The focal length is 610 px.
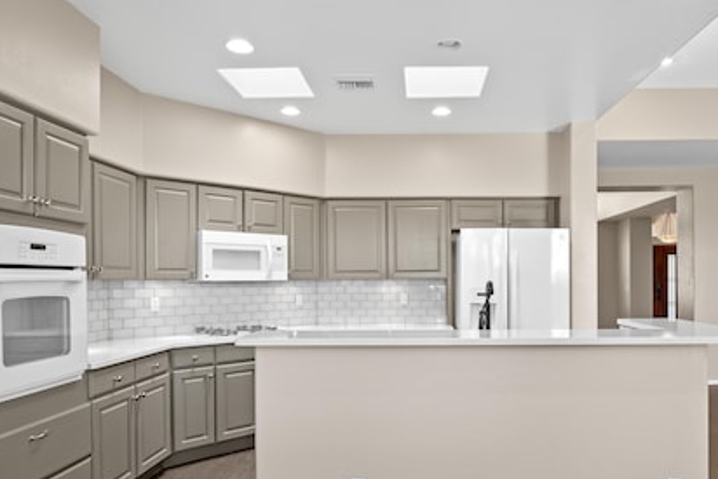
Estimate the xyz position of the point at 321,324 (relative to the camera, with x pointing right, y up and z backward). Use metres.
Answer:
(-0.36, -0.84, -6.00)

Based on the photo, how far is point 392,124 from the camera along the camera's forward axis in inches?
218

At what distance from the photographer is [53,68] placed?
10.4 ft

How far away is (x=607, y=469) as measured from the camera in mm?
2771

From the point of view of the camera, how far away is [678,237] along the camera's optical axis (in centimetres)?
761

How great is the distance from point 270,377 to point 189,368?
5.82 ft

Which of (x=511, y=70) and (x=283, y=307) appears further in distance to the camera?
(x=283, y=307)

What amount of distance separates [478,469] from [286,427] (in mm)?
950

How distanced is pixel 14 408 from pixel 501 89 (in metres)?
3.53

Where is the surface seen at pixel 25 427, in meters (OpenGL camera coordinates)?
(-1.50, -0.86, -2.84)

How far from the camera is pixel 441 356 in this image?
2.91 meters

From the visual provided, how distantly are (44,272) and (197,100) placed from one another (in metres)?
2.31

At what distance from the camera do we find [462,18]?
3.22 meters

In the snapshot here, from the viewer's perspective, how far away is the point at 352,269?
5.80m

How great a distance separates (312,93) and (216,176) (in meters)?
1.09

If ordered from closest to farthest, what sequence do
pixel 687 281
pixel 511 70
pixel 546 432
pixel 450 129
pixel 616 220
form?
pixel 546 432, pixel 511 70, pixel 450 129, pixel 687 281, pixel 616 220

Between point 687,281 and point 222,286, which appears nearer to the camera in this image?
point 222,286

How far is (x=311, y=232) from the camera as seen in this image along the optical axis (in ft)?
19.0

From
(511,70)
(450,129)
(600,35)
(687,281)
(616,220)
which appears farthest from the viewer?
(616,220)

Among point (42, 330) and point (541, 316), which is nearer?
point (42, 330)

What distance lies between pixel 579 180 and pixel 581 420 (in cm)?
286

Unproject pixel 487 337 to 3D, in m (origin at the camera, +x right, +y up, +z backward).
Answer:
(0.63, -0.48, -2.91)

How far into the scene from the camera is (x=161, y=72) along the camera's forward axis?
170 inches
